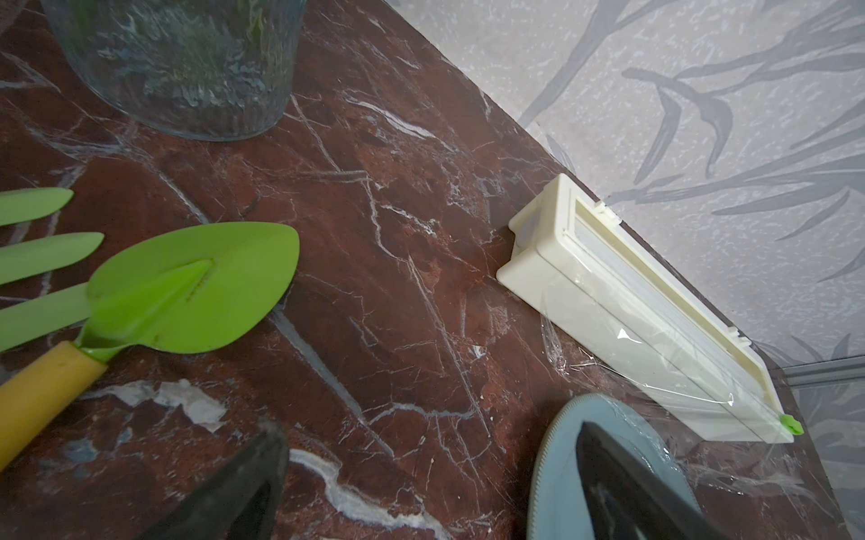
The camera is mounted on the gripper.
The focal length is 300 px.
Aligning the claw with the green trowel seen at column 196, row 290 in the gripper's own frame takes 11.0 centimetres left and 1.5 centimetres up.
The remaining forward travel before the fingers are even with the grey-blue plate seen at column 557, row 471 is 7.1 centimetres.
The distance separating the cream box seen at column 561, row 261 from the fingertips is 19.1 centimetres.
The sideways correction needed to align the end effector with the grey-blue plate seen at column 557, row 471 is 9.2 centimetres right.
